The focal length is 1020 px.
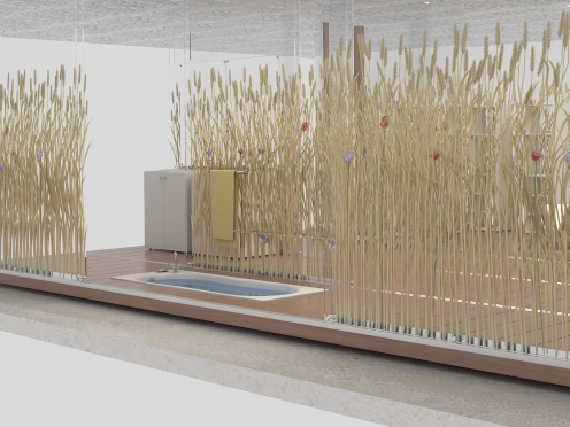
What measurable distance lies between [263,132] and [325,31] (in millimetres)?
2183

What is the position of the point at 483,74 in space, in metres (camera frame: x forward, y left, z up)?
(5.44, -1.03, 0.73)

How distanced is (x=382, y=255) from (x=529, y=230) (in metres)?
0.93

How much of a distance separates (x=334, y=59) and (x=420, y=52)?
0.60 metres

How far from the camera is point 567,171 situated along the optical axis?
17.0 ft

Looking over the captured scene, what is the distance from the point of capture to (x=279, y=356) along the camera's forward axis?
6099mm

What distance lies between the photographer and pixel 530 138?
17.4ft

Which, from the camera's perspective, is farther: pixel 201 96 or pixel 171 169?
pixel 171 169

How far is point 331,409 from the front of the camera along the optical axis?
5.39 metres

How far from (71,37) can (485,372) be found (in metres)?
4.11

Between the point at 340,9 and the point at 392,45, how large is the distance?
0.44 metres

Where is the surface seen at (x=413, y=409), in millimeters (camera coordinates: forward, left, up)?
(5047, -604, -932)

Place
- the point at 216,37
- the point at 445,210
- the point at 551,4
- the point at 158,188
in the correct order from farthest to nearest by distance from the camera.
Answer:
the point at 158,188, the point at 216,37, the point at 445,210, the point at 551,4

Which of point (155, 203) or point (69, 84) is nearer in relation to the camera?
point (69, 84)

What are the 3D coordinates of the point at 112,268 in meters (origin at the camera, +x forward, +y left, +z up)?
(8.86, 1.51, -0.48)

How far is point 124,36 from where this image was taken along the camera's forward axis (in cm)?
1605

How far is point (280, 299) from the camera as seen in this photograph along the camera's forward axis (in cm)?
719

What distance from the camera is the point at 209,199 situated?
869 cm

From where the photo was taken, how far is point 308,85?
7.88 m

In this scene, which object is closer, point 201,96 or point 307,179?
point 307,179

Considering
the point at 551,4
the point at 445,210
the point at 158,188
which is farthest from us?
the point at 158,188

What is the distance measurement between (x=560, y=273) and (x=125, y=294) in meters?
3.47

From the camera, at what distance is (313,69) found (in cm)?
784
